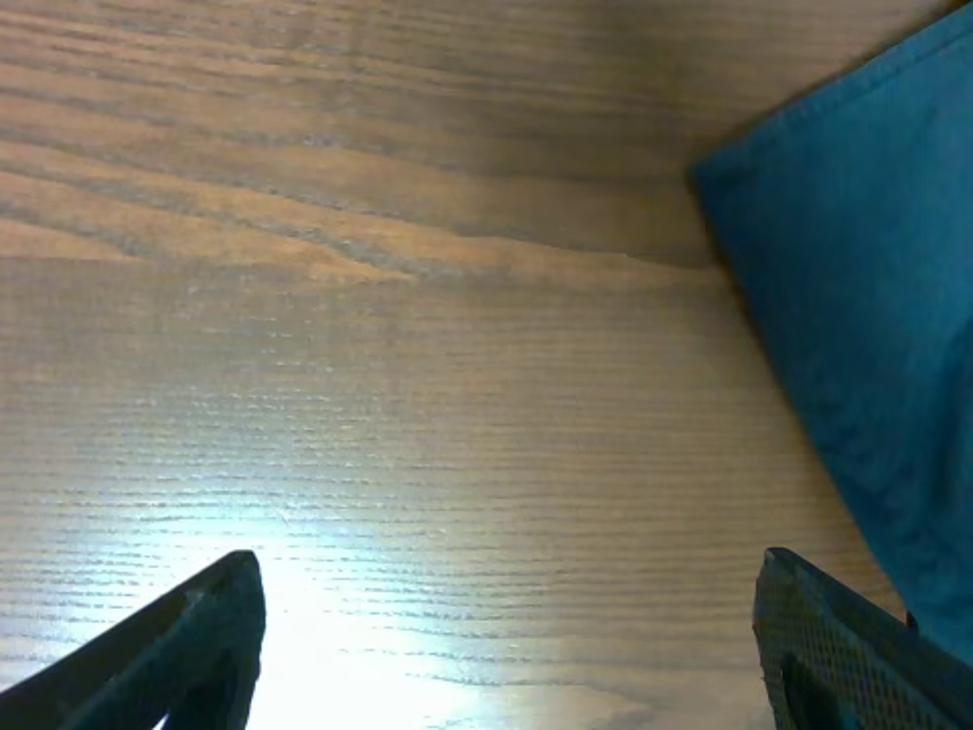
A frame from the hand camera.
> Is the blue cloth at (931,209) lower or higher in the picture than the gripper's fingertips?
The blue cloth at (931,209) is higher in the picture.
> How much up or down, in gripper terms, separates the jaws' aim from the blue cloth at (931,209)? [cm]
Estimate: 1.1 cm up.
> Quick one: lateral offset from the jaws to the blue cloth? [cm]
Looks like 19.1 cm to the right.
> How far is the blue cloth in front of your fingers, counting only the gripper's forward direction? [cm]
About 22.6 cm.
